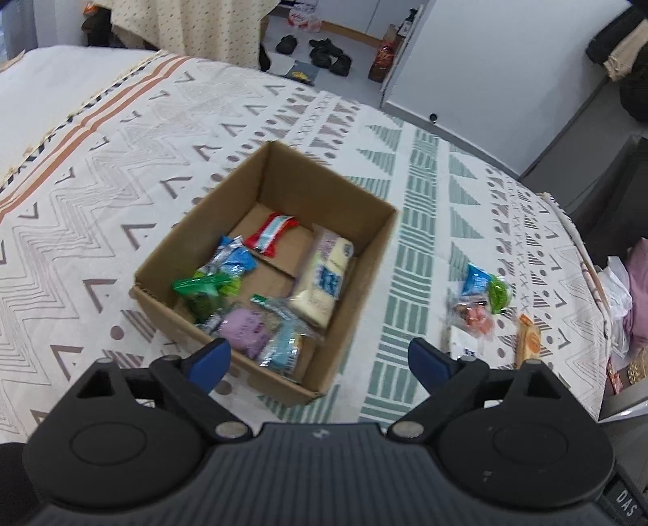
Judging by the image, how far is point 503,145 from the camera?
134.1 centimetres

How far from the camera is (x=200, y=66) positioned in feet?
1.679

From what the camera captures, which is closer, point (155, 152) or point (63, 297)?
point (63, 297)

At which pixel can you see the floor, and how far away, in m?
(303, 56), 1.572 m

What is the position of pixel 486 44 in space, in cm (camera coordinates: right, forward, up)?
(76.7, 93.1, 103.8)

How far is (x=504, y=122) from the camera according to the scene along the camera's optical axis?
1.228 m

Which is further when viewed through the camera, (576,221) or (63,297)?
(576,221)

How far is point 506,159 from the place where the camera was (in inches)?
55.00

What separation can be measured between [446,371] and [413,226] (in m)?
0.351

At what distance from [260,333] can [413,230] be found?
0.911 ft

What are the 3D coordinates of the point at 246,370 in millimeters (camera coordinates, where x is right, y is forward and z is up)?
(-49, 189, -67)

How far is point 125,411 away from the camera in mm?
57

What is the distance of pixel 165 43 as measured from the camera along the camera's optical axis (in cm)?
54.4

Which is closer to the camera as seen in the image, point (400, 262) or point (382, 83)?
point (400, 262)

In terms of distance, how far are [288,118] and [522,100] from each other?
1.362 meters

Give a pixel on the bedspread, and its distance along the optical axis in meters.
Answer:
[101, 162], 0.340 meters

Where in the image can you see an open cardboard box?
[366,258]

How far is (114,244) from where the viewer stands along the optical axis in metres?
0.287

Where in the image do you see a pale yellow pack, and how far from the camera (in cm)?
(324, 279), 28.7 cm

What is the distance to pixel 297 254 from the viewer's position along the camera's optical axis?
1.097 feet

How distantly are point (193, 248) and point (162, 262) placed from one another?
0.155 feet
